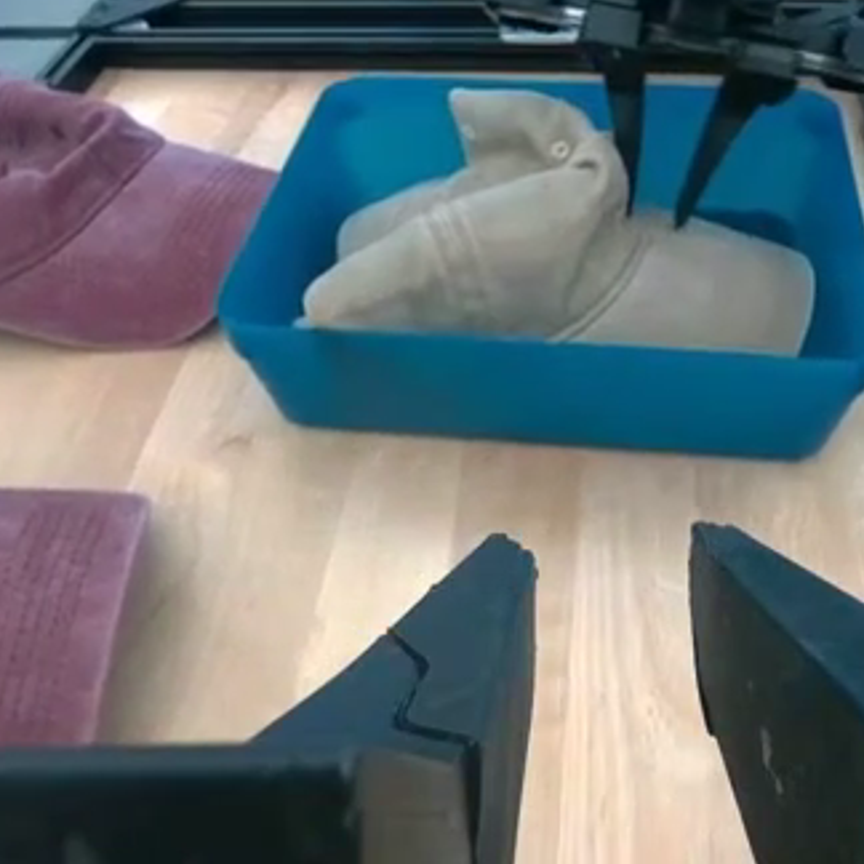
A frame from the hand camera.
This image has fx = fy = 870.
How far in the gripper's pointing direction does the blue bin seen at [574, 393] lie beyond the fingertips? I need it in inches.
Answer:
About 8.5 in
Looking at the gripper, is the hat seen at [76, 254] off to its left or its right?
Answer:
Left
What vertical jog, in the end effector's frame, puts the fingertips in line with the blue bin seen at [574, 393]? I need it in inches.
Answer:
Down by 2.2 in
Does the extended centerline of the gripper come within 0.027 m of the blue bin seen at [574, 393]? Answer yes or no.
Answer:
No
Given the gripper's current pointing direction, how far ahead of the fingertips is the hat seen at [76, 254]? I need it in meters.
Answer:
About 0.293 m
